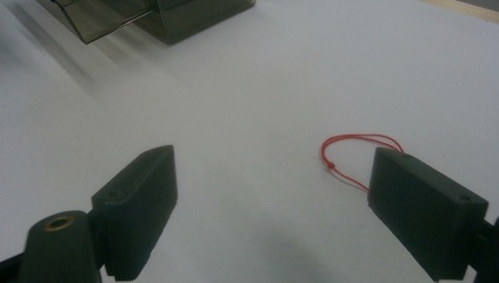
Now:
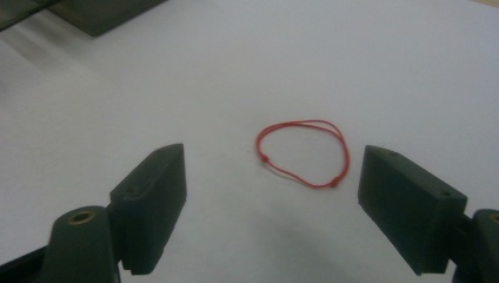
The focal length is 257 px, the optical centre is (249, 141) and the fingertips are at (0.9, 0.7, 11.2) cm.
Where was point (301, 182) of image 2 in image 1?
[365, 189]
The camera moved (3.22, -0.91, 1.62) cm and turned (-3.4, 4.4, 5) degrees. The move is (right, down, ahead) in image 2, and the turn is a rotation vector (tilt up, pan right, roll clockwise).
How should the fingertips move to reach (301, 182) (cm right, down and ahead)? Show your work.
Same point in image 1: (365, 189)
Lens distortion: small
Without the rotation = (365, 189) rotated by (3.4, -4.4, -5) degrees = (344, 163)
Disparity in x = 344 - 301 = 43 px
Pixels from centre = 344 - 249 = 95 px
Depth = (focal length * move right - pixels from centre * move ahead) / disparity = (257 * 3.22 - 95 * 1.62) / 43 = (827.54 - 153.9) / 43 = 673.64 / 43 = 15.7 cm
Right of the camera = (x - centre x) * depth / focal length = (301 - 249) * 15.7 / 257 = 3.2 cm
Down from the camera = (y - centre y) * depth / focal length = (182 - 141) * 15.7 / 257 = 2.5 cm
From the fingertips = (right, down, depth) - fingertips = (3.2, 2.5, 15.7) - (0.9, 0.7, 11.2) = (2.3, 1.8, 4.5) cm
Would closing now pinch that exact spot? no
